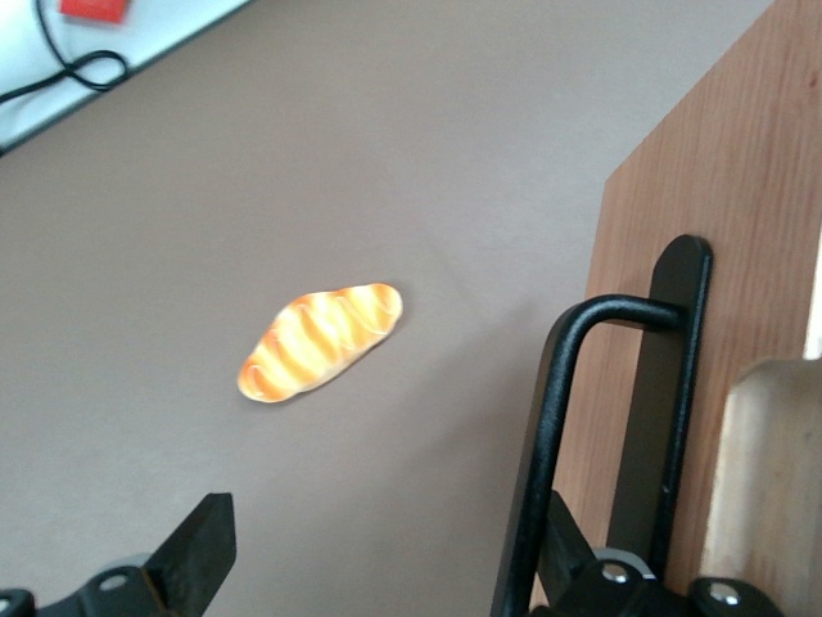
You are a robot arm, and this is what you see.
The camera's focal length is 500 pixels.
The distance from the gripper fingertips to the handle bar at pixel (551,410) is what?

about 6.4 cm

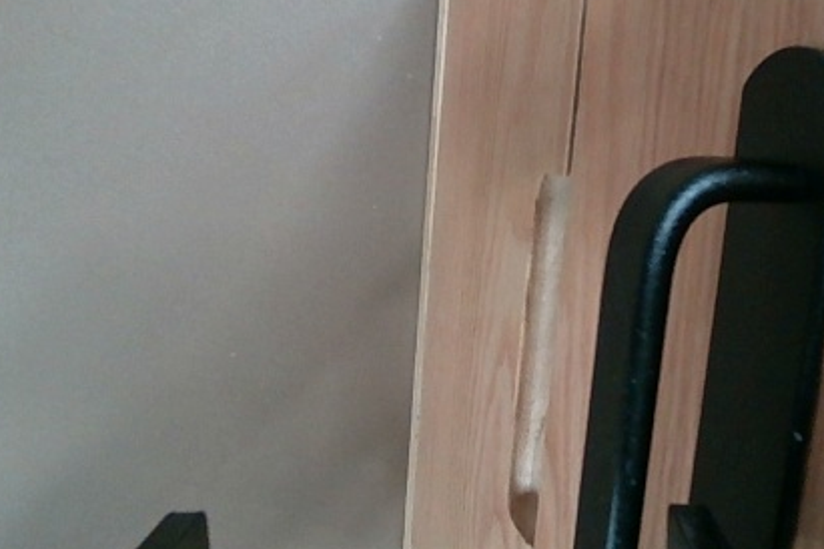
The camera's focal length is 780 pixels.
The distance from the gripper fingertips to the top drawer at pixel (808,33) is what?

about 11.6 cm

